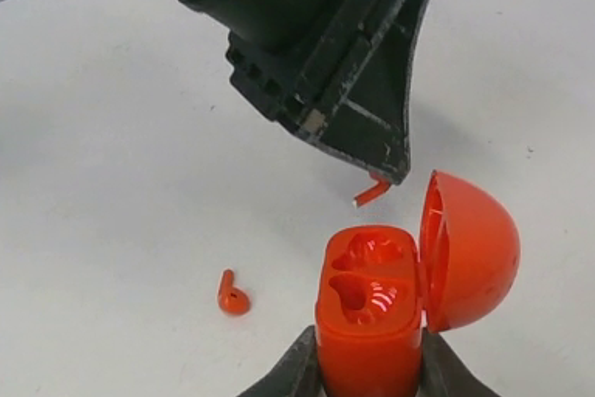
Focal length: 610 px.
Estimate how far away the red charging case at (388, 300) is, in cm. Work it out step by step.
Real size ≈ 4.8 cm
Opposite edges: (322, 375), (485, 192)
Size in pixels = √((485 − 322)² + (375 − 192)²) = 245 px
Depth = focal length × real size ÷ size in pixels = 610 × 4.8 ÷ 245 = 12.0 cm
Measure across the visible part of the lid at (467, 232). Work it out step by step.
Real size ≈ 2.8 cm
Opposite edges: (462, 181), (476, 318)
Size in pixels = √((476 − 462)² + (318 − 181)²) = 138 px
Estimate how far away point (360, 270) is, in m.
0.128
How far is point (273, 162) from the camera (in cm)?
41.4
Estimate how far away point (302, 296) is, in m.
0.344
